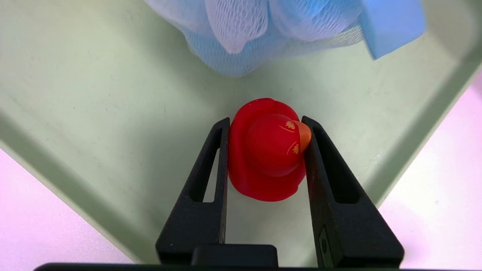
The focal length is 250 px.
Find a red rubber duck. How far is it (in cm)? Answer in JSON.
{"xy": [270, 137], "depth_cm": 10.0}
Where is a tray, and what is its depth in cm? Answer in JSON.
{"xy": [114, 102], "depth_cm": 13.3}
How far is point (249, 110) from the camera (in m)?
0.116
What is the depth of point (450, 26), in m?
0.169
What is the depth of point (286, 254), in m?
0.139
